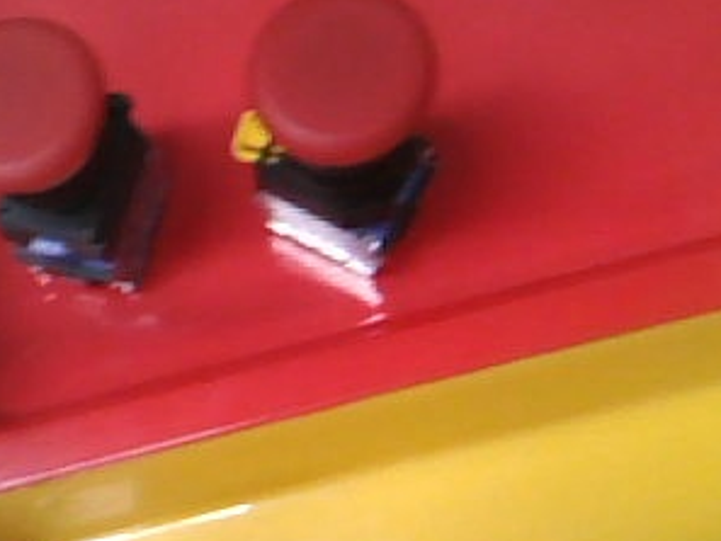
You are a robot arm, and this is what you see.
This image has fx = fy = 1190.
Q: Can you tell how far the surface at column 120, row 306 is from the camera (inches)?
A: 12.1
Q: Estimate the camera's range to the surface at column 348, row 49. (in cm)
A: 25.2
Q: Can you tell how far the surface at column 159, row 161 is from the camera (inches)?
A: 11.9
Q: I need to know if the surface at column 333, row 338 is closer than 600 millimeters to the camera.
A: yes
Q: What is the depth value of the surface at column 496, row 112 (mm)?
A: 324
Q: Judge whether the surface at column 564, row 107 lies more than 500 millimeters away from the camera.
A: no
